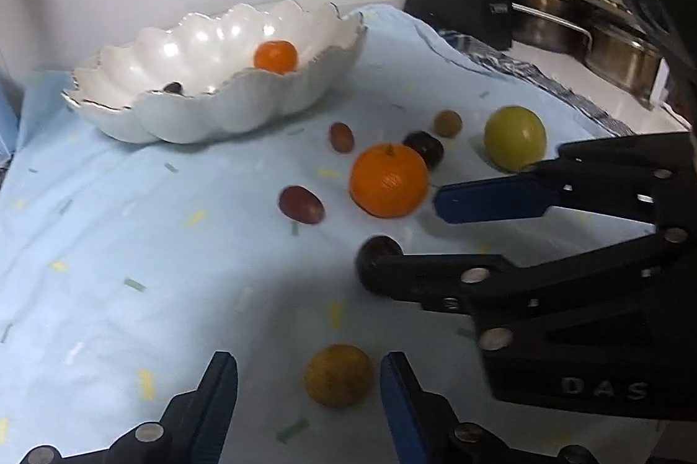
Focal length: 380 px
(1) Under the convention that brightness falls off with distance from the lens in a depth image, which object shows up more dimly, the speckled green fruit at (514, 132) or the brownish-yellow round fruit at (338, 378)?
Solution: The speckled green fruit.
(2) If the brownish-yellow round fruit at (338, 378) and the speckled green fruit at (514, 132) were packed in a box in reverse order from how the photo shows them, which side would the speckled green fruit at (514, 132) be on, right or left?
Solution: Left.
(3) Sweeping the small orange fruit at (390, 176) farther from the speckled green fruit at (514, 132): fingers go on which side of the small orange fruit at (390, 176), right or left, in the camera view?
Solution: Right.
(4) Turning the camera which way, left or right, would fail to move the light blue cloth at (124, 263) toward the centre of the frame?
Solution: Right.
